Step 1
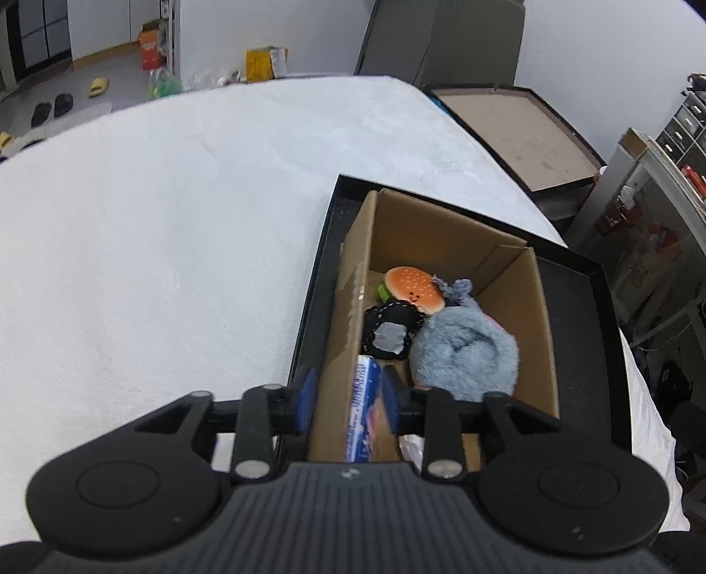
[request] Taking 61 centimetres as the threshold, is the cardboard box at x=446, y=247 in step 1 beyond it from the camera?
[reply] nope
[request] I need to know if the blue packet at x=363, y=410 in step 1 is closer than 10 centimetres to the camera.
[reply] nope
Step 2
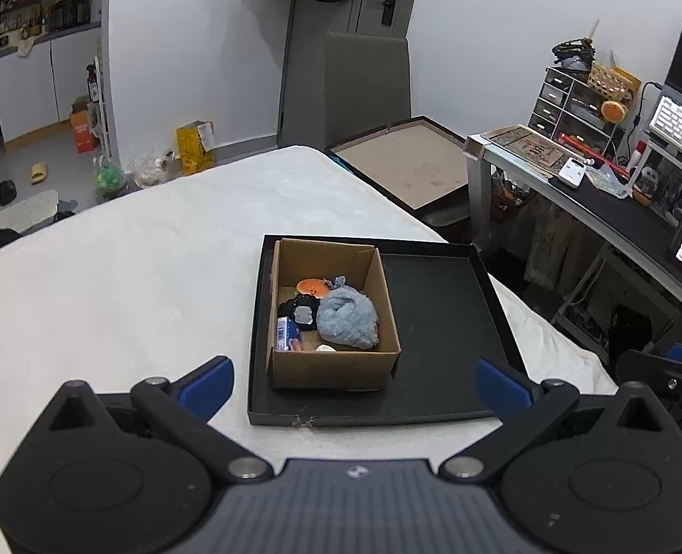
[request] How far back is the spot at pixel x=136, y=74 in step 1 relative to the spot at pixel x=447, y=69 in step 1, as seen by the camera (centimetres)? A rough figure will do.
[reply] 59 centimetres
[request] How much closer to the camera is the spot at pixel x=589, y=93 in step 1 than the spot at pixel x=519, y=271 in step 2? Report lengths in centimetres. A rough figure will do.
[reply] 42 centimetres
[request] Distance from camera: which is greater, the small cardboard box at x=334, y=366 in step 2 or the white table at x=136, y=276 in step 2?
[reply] the white table
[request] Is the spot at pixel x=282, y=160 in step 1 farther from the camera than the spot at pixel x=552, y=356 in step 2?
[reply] nope
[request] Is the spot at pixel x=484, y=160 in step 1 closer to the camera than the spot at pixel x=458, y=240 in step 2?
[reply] yep
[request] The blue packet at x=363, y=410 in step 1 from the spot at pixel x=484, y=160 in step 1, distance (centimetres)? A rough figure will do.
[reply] 46 centimetres
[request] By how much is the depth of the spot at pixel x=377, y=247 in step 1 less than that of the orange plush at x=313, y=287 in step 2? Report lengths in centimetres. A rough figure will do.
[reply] 26 centimetres
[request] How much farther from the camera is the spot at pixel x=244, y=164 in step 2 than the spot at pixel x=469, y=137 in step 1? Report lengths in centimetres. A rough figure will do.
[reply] 36 centimetres
